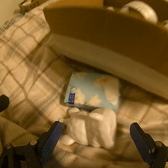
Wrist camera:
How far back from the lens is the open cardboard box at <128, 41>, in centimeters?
7.2
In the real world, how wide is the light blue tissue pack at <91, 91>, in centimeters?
7.3
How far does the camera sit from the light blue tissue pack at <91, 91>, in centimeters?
12.9
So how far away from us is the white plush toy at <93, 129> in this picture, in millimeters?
101
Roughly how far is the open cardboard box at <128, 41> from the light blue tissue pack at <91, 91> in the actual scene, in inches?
3.0
